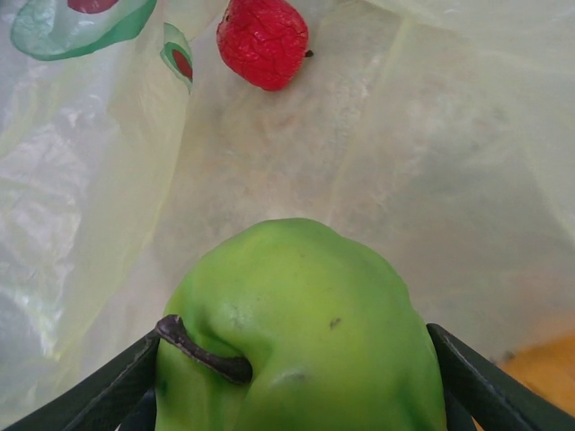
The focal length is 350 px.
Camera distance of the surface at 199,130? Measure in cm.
Somewhere near 29.9 cm.
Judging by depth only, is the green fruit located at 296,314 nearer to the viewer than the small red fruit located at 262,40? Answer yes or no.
Yes
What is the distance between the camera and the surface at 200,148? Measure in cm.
It's 29.2 cm away.
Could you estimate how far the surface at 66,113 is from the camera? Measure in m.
Depth: 0.127 m.
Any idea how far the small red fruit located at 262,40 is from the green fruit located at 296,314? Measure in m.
That's roughly 0.222 m.
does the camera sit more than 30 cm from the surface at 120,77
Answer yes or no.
No
